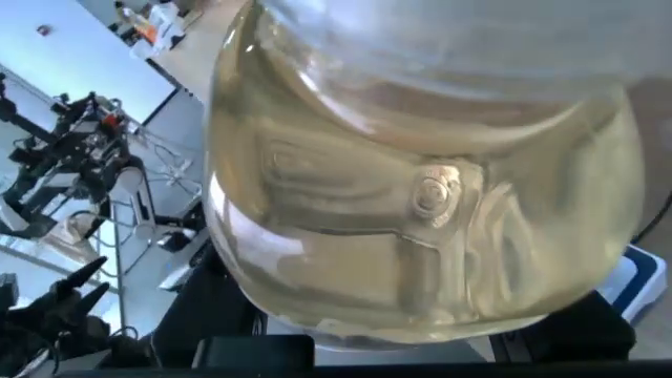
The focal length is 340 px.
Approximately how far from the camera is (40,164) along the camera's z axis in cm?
136.2

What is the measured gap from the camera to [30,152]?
1.360m

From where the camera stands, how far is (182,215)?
194.9 centimetres

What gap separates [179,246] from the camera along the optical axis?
6.130 ft

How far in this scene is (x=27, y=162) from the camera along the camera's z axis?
135.0 cm

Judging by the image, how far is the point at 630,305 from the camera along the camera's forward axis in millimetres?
329
